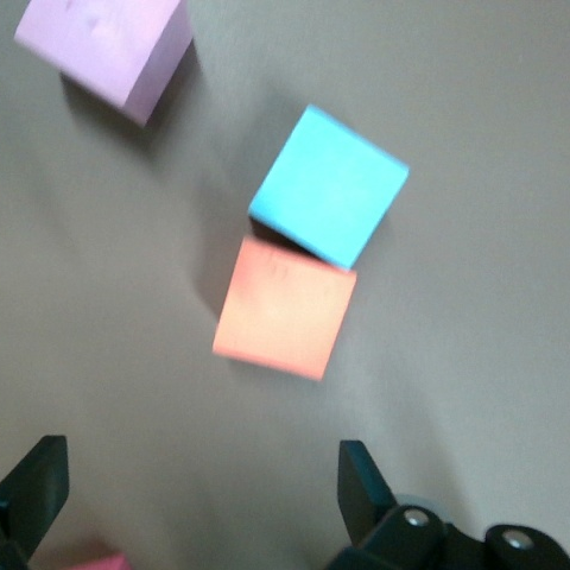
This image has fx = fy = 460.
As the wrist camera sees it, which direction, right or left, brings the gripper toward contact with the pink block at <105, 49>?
left
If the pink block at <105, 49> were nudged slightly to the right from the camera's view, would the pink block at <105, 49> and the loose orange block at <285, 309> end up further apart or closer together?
closer together
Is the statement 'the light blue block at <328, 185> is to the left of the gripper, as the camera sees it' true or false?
false
